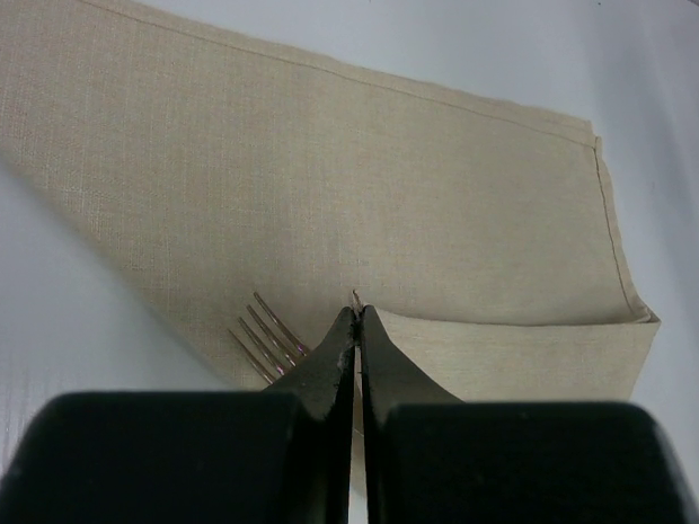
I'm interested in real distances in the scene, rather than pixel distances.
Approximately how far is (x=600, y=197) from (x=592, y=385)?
0.159 m

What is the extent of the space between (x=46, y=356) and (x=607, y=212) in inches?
15.12

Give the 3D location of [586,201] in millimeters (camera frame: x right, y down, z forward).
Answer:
(190, -49, 348)

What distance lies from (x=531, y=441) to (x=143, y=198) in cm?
19.1

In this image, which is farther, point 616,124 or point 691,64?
point 691,64

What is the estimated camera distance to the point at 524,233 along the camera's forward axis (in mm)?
302

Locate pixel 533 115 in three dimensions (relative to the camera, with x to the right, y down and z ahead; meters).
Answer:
(0.144, -0.115, 0.341)

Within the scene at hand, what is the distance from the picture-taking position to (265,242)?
0.691ft

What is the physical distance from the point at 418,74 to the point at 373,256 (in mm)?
136

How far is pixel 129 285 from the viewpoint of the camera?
0.178 meters

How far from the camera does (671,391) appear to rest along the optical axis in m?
0.343

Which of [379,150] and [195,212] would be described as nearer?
[195,212]

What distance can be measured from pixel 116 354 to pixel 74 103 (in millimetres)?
106

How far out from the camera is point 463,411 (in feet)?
0.110

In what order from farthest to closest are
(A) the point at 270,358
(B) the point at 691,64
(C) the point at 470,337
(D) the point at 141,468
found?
(B) the point at 691,64, (C) the point at 470,337, (A) the point at 270,358, (D) the point at 141,468

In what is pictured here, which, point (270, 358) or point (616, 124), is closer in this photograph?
point (270, 358)

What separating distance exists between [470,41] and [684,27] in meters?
0.419

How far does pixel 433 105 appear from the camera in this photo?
289 mm

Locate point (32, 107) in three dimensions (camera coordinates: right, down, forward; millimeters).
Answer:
(-127, -62, 177)

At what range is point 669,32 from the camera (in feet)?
1.692

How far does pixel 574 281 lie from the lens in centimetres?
31.7

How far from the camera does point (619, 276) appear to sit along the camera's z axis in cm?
34.4

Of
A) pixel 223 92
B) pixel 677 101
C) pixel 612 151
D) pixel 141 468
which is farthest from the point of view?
pixel 677 101
